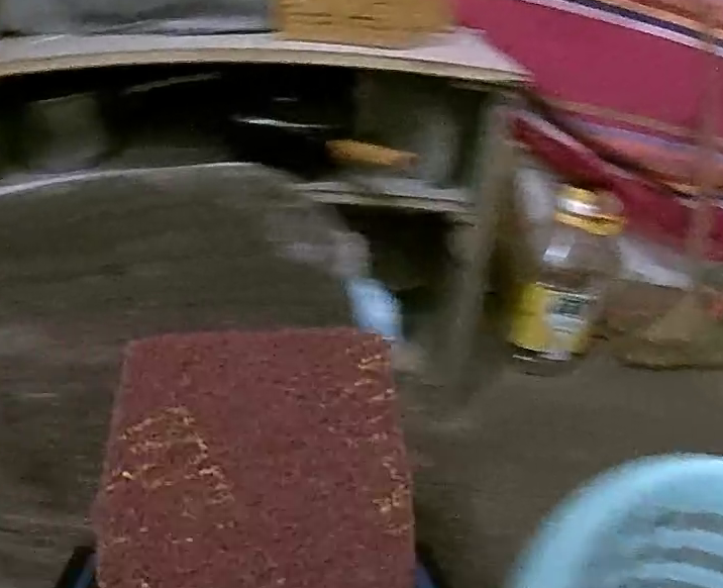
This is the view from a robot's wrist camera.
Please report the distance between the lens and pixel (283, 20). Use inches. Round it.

28 inches

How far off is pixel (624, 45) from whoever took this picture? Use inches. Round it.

42 inches

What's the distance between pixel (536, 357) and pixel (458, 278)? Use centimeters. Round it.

31 centimeters

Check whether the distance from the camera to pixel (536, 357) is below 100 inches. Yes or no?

Yes

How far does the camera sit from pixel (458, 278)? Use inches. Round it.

35 inches

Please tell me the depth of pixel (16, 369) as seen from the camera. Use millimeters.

265 millimeters

